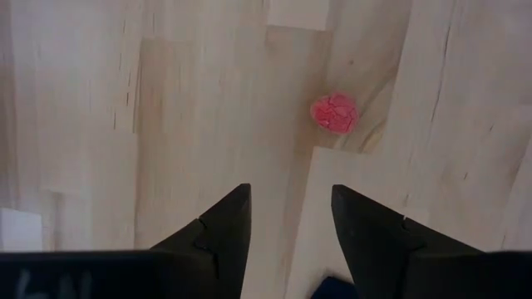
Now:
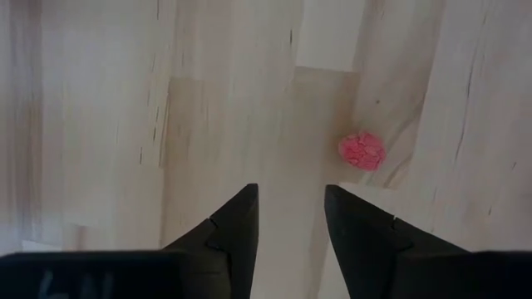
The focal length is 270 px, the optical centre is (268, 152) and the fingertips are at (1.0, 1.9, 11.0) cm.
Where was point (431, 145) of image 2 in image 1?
[406, 108]
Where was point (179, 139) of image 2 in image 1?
[152, 104]
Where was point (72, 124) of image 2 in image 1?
[45, 88]
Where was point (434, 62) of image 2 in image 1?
[410, 19]
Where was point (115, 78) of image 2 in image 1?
[85, 40]
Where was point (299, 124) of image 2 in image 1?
[272, 86]
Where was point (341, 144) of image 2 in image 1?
[312, 105]
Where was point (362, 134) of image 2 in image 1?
[332, 95]
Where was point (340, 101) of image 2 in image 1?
[313, 62]
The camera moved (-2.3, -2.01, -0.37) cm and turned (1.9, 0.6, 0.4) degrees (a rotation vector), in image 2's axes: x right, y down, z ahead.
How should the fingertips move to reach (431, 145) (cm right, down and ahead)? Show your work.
Match in image 1: (406, 108)
Lens distortion: small
Without the rotation = (406, 108) rotated by (-1.9, -0.6, -0.4) degrees = (402, 116)
Parallax in x = 402 - 431 = -29 px
Pixels from centre = 402 - 268 = 134 px
Depth = (focal length * move right - pixels from centre * move ahead) / parallax = (270 * (-2.3) - 134 * (-0.37)) / (-29) = (-621 - (-49.58)) / (-29) = -571.42 / (-29) = 19.7 cm
Right of the camera = (x - centre x) * depth / focal length = (431 - 268) * 19.7 / 270 = 11.9 cm
Down from the camera = (y - centre y) * depth / focal length = (145 - 152) * 19.7 / 270 = -0.5 cm
From the fingertips = (right, down, depth) - fingertips = (11.9, -0.5, 19.7) - (1.0, 1.9, 11.0) = (10.9, -2.4, 8.7) cm
Would closing now pinch that exact spot? no
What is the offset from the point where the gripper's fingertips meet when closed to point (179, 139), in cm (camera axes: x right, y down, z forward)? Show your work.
Match in image 1: (152, 104)
Lens distortion: small
Without the rotation = (152, 104) rotated by (-1.9, -0.6, -0.4) degrees = (149, 114)
Parallax in x = 149 - 179 = -30 px
Pixels from centre = 149 - 268 = -119 px
Depth = (focal length * move right - pixels from centre * move ahead) / parallax = (270 * (-2.3) - (-119) * (-0.37)) / (-30) = (-621 - 44.03) / (-30) = -665.03 / (-30) = 22.2 cm
Right of the camera = (x - centre x) * depth / focal length = (179 - 268) * 22.2 / 270 = -7.3 cm
Down from the camera = (y - centre y) * depth / focal length = (139 - 152) * 22.2 / 270 = -1.1 cm
From the fingertips = (right, down, depth) - fingertips = (-7.3, -1.1, 22.2) - (1.0, 1.9, 11.0) = (-8.3, -3.0, 11.2) cm
Would closing now pinch that exact spot? no
